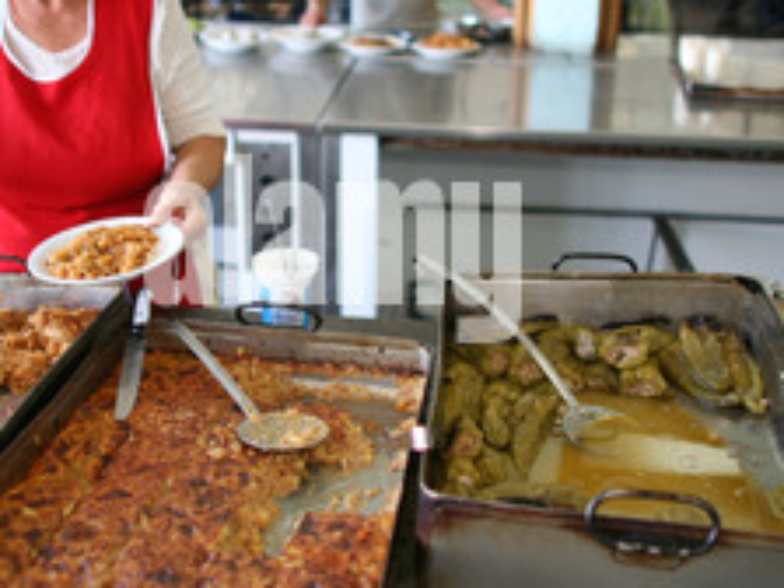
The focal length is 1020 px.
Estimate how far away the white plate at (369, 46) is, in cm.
403.1
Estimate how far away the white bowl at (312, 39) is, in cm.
405.7
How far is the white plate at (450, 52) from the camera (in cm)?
387.3
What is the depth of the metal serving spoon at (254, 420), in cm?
146.9
